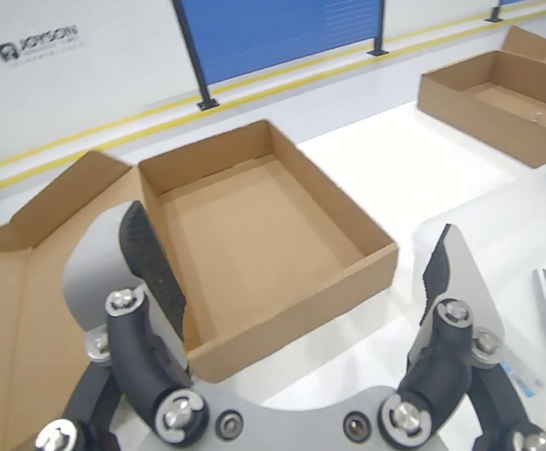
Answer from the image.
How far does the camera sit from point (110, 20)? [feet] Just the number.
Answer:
4.8
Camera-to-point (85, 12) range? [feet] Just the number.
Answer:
4.6
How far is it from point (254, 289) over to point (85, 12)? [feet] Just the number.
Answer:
5.7
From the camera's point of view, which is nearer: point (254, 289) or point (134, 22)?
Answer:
point (254, 289)
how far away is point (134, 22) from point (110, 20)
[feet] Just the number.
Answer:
0.4
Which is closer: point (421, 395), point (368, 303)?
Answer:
point (421, 395)
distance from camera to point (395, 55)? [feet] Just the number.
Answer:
6.8
